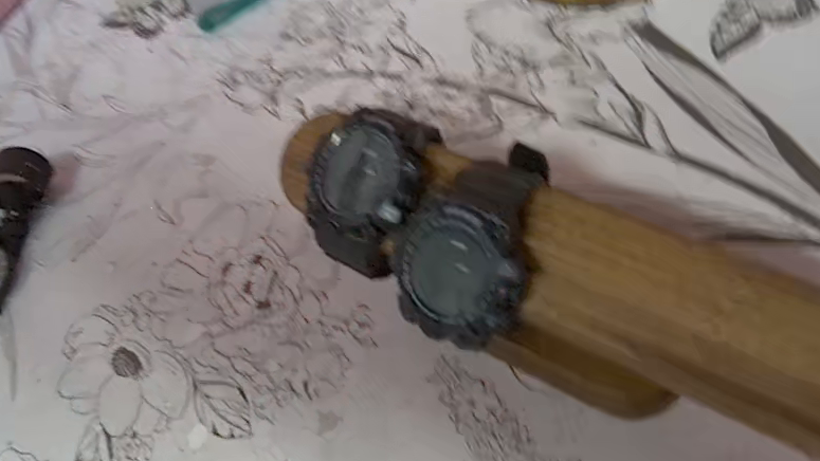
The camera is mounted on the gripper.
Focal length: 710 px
how long the black watch near column 462, row 279 in real life
Answer: Approximately 6.6 cm.
Check whether the width of the black watch near column 462, row 279 is under 3 cm. Return a boolean.
Answer: False
Depth estimate for the black watch near column 462, row 279, please.
Answer: 27.3 cm, roughly.
